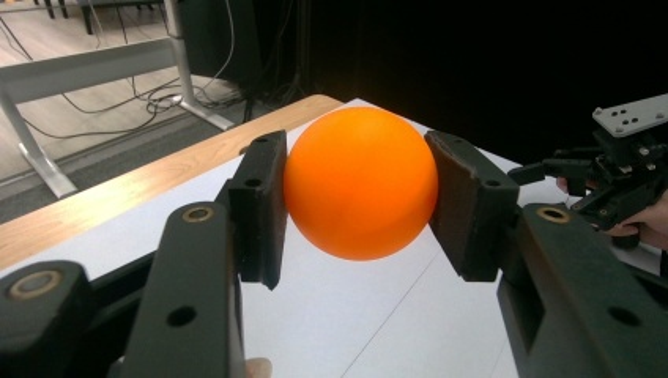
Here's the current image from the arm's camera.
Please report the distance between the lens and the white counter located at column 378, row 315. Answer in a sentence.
The camera depth at the white counter located at column 378, row 315 is 312 mm.
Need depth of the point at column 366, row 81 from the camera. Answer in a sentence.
Measured from the camera, the point at column 366, row 81 is 1548 mm away.
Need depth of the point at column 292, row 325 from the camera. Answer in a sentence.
The point at column 292, row 325 sits 298 mm from the camera.
